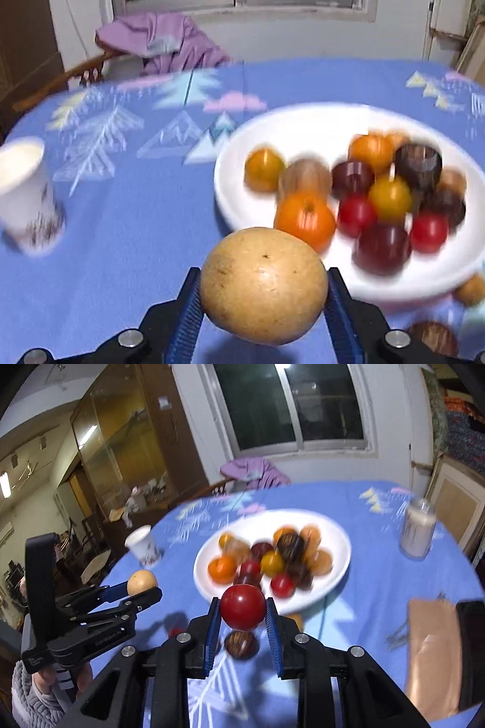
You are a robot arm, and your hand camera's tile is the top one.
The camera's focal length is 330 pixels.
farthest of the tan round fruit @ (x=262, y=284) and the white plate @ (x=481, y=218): the white plate
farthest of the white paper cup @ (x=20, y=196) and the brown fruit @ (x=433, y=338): the white paper cup
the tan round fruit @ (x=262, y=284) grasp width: 4 cm
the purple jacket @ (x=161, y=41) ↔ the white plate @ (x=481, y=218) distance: 101 cm
